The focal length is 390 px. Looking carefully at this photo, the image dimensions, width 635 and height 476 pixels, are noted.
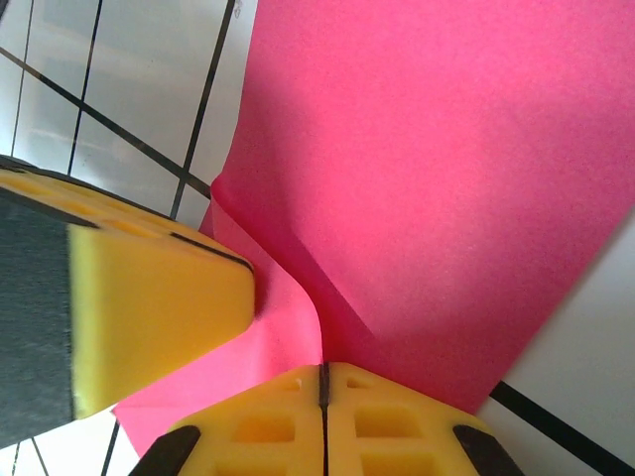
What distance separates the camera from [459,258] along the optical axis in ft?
0.26

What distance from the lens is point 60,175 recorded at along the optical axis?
11.6cm

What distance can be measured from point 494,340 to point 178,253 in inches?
2.52

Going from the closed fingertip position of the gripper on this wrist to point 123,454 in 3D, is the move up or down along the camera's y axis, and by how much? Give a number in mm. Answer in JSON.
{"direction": "down", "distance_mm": 56}

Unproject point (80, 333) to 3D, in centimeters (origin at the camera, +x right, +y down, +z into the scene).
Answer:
(-4.2, 1.6, 6.9)

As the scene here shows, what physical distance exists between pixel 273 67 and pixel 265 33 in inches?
0.45

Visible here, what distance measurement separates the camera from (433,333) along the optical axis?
0.08 meters

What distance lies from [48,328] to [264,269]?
0.172 ft

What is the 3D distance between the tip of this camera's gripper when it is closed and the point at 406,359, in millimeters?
21

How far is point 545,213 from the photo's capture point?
0.224 ft

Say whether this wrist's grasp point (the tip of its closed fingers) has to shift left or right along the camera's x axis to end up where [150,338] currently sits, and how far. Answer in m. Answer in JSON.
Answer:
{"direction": "left", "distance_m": 0.035}

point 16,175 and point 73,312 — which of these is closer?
point 73,312

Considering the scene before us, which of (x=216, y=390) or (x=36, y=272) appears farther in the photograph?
(x=216, y=390)

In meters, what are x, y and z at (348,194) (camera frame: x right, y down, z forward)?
(0.008, -0.011, 0.094)

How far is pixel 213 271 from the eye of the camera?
85 mm

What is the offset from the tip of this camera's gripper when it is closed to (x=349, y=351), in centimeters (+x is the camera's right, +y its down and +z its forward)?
(0.6, -0.8, 0.0)

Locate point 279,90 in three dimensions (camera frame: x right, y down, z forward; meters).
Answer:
(-0.011, -0.042, 0.109)

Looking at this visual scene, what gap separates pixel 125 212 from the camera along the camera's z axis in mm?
99

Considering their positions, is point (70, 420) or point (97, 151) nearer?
point (70, 420)

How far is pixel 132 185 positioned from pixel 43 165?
0.360ft

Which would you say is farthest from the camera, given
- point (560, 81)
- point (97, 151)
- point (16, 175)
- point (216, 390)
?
point (97, 151)

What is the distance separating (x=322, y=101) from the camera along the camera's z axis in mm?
99

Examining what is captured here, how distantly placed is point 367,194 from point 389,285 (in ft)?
0.07

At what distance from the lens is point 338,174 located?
0.315 feet

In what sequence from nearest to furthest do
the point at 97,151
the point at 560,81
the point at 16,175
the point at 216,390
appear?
the point at 560,81
the point at 16,175
the point at 216,390
the point at 97,151

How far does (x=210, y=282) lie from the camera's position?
85 millimetres
